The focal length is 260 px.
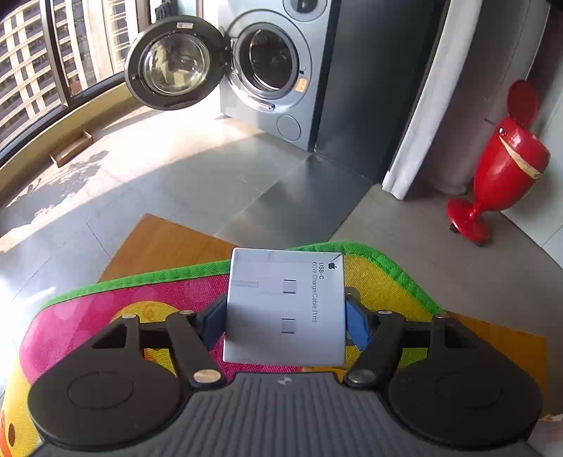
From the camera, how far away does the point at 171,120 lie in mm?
1344

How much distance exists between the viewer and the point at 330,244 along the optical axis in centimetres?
22.6

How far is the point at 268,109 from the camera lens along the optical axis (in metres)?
1.136

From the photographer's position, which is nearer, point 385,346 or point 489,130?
point 385,346

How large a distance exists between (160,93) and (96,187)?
0.548m

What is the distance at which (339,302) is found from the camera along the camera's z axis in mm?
114

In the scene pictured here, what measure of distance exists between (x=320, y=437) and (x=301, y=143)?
122.1 cm

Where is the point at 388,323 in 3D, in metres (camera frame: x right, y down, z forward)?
(0.037, 0.031, 0.086)

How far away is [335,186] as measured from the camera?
106.8 centimetres

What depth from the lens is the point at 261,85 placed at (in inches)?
44.11

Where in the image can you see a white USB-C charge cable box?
[285, 306]

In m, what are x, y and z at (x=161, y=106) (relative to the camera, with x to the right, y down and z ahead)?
(-0.614, -0.649, 1.081)

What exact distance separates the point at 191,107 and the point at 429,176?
4.675 feet

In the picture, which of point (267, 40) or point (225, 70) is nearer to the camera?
point (267, 40)

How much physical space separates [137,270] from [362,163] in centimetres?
103.0

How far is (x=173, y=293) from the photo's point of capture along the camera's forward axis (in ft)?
0.660

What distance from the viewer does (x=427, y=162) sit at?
107.0 cm

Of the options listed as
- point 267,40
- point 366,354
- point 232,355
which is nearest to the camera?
point 366,354
